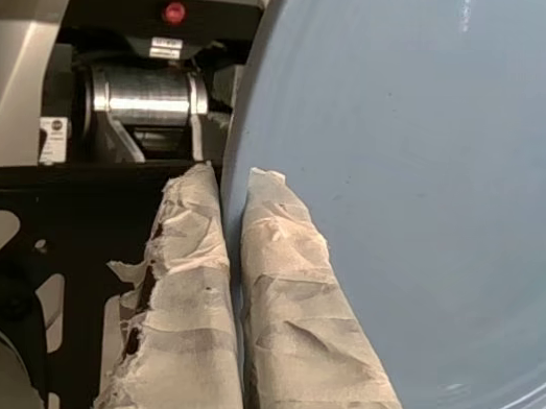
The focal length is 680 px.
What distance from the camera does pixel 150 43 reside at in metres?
0.855

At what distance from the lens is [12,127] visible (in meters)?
0.792

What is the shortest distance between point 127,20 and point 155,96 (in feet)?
0.419

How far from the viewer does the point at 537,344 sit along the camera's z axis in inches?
8.32

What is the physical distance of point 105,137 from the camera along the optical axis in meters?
0.882

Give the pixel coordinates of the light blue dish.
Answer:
[525,164]

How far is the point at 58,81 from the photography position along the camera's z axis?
84.3 centimetres

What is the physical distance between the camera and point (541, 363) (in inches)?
8.32

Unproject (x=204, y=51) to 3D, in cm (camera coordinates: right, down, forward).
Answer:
(-10.2, -21.8, 97.8)

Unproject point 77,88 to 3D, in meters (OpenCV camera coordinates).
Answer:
(-0.261, -0.155, 0.881)

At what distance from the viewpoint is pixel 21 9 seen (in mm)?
761

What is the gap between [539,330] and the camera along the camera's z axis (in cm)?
21.2
